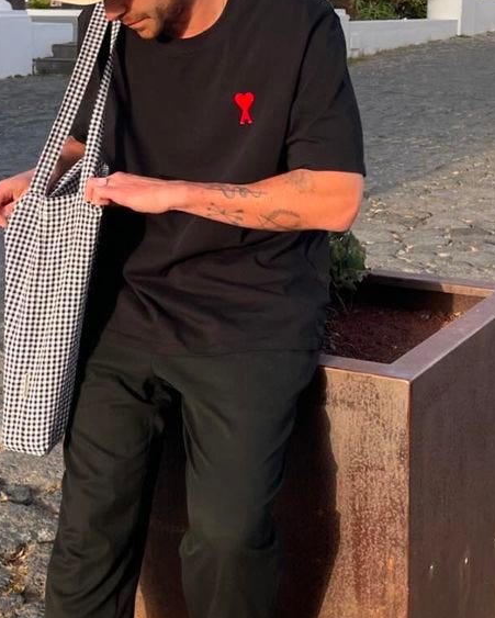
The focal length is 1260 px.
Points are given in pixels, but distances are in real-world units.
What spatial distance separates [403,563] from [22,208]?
996mm

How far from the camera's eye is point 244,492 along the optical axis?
2219 millimetres

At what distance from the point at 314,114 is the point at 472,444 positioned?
2.91 ft

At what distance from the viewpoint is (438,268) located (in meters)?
6.67

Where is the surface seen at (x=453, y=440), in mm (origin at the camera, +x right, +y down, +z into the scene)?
(423, 269, 2645)

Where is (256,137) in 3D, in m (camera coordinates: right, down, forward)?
(0.02, -0.31, 2.27)

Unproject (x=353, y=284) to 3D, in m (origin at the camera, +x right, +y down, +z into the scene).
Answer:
(0.25, -0.06, 3.06)

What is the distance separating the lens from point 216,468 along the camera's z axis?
7.34 ft

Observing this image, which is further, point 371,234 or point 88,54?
point 371,234

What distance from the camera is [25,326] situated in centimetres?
230

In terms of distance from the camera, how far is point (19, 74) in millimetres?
17460

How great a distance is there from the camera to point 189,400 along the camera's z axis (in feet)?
7.48

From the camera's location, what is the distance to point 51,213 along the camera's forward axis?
2.28 metres

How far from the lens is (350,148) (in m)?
2.25

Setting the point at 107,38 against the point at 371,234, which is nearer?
the point at 107,38

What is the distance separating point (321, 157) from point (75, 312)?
1.70 feet

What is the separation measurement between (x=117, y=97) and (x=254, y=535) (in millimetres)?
839

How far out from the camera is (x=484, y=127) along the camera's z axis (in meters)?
12.6

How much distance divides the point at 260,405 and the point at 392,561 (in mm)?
472

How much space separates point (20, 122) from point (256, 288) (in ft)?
35.7

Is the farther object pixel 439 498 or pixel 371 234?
pixel 371 234
